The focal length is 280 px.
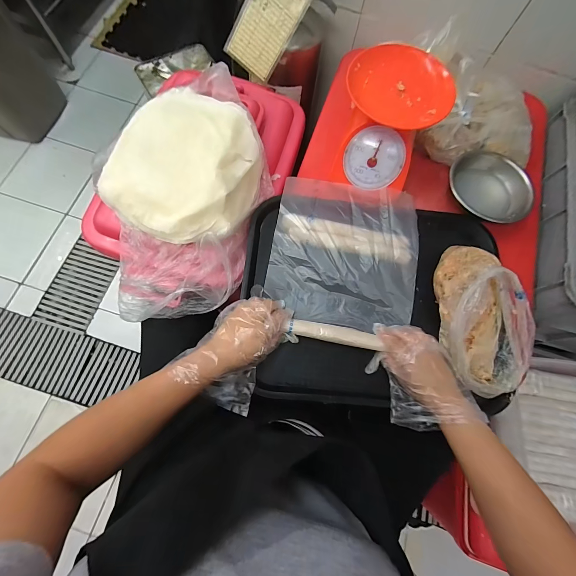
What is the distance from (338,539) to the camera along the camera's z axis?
7.95 inches

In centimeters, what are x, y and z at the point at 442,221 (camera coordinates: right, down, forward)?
(29.5, -12.7, 53.9)

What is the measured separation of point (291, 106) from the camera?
23.42 inches

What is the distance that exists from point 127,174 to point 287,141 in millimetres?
314

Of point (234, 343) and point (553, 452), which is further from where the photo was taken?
point (553, 452)

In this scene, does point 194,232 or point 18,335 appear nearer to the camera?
point 194,232

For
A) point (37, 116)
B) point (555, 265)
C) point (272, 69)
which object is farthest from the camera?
point (37, 116)

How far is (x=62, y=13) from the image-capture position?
1.294m

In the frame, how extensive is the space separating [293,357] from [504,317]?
332 mm

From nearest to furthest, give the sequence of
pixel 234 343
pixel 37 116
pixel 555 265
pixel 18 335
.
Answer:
pixel 234 343 < pixel 555 265 < pixel 18 335 < pixel 37 116

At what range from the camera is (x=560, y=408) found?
0.572 m

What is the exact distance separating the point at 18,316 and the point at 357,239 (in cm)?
117.2

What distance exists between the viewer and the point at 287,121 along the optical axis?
1.915 ft

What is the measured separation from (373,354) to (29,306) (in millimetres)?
1171

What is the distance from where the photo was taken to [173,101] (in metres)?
0.480

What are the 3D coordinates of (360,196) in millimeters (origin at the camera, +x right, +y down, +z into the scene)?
(135, -169, 520)

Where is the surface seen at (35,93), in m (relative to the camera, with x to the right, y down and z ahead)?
(-0.994, -0.764, 1.106)

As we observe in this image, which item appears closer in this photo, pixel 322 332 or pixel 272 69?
pixel 322 332

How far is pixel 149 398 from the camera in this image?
1.052 feet

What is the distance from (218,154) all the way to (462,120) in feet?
1.510

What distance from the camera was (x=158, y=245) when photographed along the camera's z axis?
18.37 inches

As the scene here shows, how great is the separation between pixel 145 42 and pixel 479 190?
166.1 cm

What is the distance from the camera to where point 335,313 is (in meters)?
0.473
